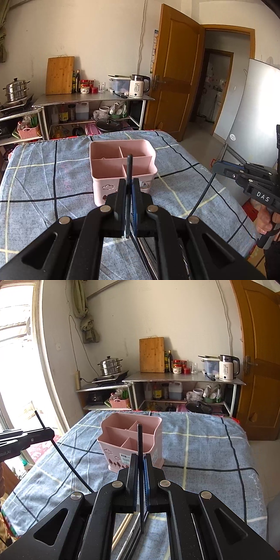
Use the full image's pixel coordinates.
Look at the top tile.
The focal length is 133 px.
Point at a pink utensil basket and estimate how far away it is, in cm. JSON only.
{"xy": [122, 159], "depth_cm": 29.8}
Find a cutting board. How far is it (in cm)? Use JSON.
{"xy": [60, 75], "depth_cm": 113.3}
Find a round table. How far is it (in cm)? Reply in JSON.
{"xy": [43, 172], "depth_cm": 37.0}
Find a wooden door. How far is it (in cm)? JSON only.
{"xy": [175, 71], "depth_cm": 131.7}
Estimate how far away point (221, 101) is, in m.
2.15
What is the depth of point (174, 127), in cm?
185.2
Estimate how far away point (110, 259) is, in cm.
20.0
